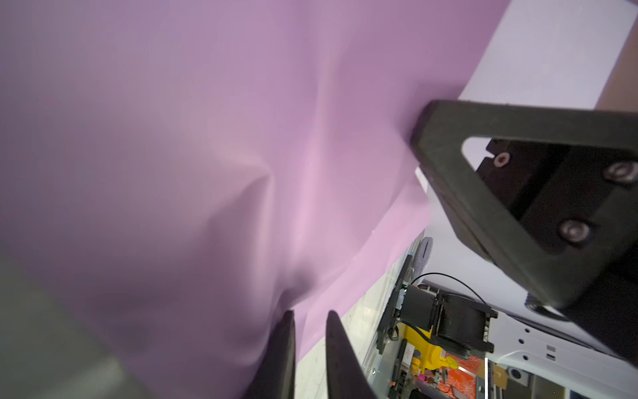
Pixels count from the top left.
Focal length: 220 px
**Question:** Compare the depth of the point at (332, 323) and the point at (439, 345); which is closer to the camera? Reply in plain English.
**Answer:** Checking the point at (332, 323) against the point at (439, 345), the one with less depth is the point at (332, 323).

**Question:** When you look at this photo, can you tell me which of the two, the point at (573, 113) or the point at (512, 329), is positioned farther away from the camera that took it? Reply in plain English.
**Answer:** Of the point at (573, 113) and the point at (512, 329), the one sitting further away is the point at (512, 329).

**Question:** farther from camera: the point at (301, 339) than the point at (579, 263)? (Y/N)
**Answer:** Y

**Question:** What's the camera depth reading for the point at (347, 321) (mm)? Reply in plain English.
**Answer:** The z-distance from the camera to the point at (347, 321) is 212 mm.

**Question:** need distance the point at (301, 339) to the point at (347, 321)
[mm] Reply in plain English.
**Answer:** Taking depth into account, the point at (301, 339) and the point at (347, 321) are 102 mm apart.

